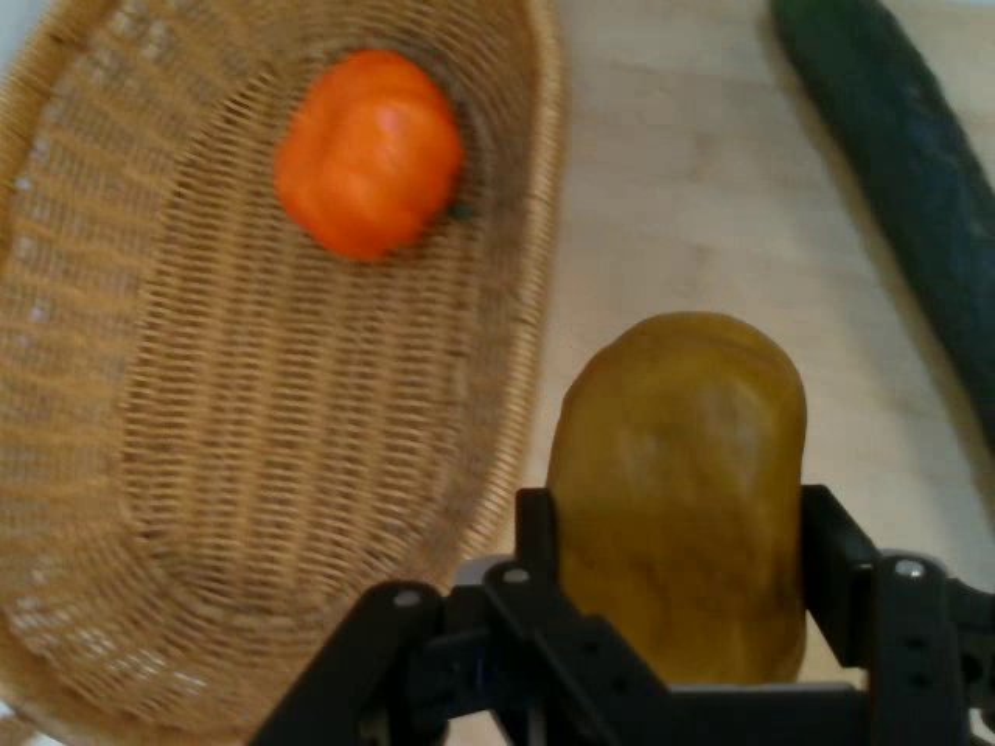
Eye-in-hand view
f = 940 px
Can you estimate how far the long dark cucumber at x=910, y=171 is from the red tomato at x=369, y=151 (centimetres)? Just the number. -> 19.5
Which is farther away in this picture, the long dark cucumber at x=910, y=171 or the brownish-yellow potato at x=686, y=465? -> long dark cucumber
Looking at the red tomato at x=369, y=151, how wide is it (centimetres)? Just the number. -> 7.1
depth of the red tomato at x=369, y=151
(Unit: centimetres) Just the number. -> 35.4
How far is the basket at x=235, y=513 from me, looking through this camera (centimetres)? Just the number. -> 41.1
